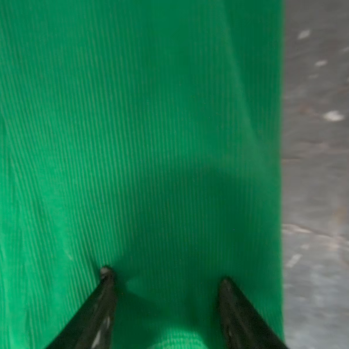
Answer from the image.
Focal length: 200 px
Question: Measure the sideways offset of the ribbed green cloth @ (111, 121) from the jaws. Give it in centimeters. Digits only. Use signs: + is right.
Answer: -2.3

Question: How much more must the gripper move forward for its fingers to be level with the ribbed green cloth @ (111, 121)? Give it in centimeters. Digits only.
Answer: 2.1

